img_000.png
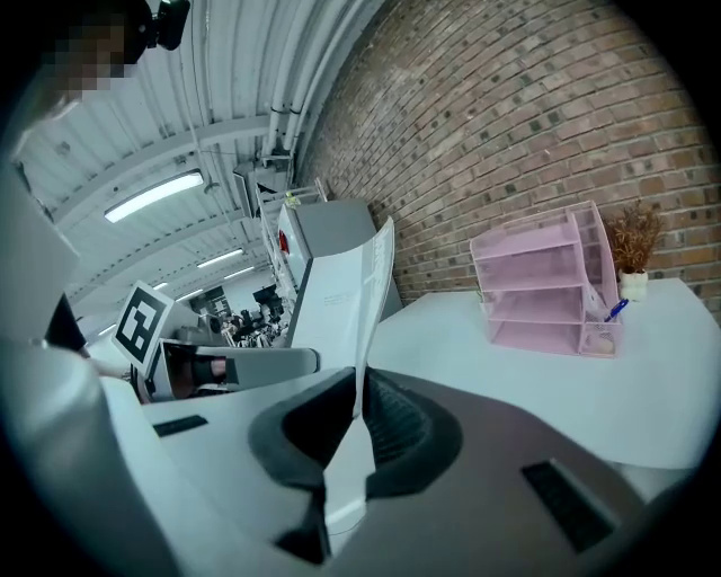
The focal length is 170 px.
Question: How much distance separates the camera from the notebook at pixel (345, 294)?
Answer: 16.4 cm.

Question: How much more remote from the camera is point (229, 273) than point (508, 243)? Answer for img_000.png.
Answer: 310.8 cm.

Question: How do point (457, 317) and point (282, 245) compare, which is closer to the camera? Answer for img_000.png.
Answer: Point (457, 317).

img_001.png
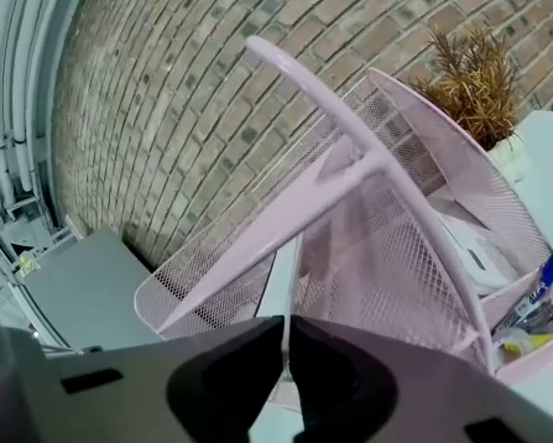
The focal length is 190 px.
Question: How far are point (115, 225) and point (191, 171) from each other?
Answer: 71.3 cm.

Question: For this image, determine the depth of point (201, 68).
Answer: 39.8 cm.

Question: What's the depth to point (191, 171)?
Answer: 54.7 cm.

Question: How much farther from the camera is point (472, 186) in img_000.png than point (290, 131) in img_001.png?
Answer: 16.4 cm.

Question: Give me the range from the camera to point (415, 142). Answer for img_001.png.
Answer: 32.9 cm.

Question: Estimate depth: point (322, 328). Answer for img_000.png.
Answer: 16.1 cm.

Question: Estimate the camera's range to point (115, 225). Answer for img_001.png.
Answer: 85.5 cm.

